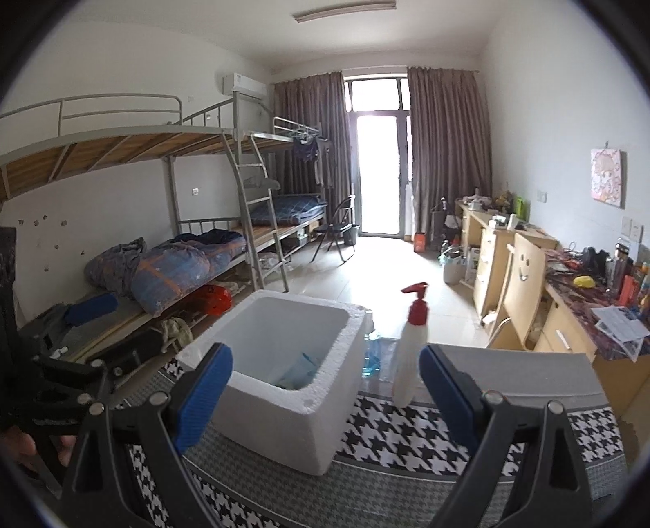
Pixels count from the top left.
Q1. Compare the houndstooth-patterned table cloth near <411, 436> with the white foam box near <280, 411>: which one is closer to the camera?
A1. the white foam box

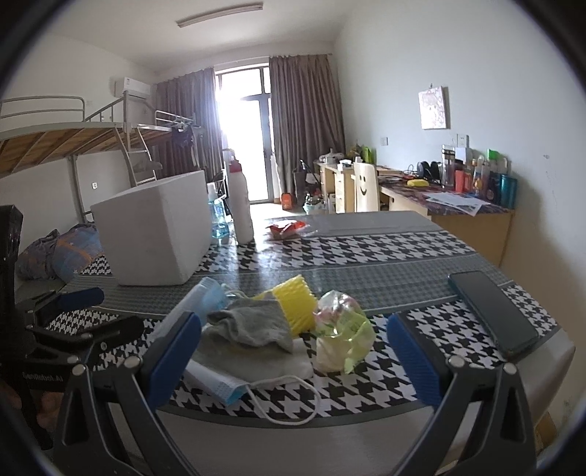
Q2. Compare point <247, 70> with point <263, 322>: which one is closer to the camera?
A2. point <263, 322>

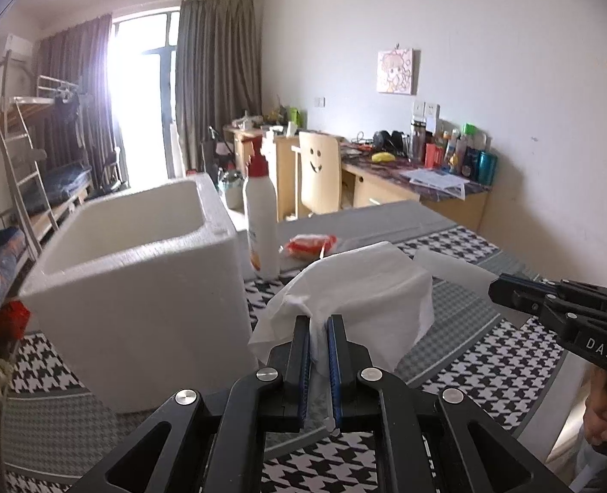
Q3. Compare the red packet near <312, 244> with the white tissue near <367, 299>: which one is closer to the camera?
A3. the white tissue

